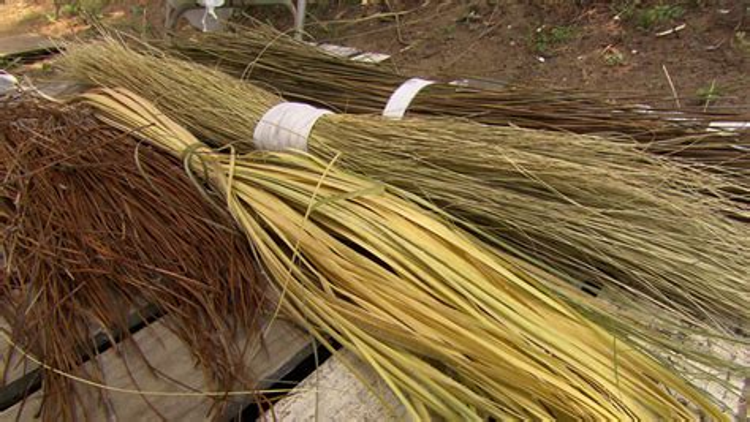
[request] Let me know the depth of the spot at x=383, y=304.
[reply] 639 mm
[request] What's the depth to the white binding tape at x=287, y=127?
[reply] 801 mm
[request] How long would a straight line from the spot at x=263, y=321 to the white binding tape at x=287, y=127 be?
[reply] 214 mm
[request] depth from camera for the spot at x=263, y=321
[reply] 675 mm
